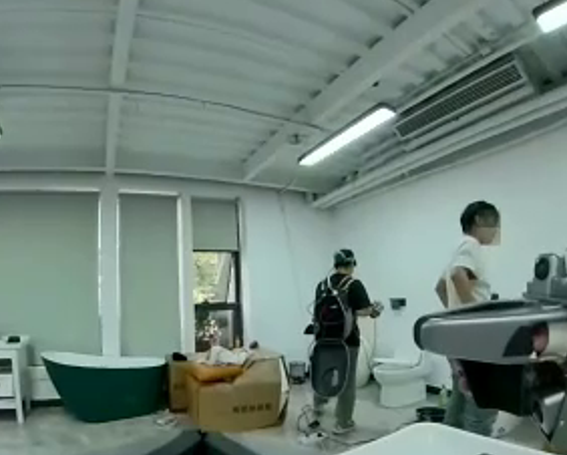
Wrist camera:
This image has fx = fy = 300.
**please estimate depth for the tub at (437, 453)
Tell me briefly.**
Maybe 3.4 feet.

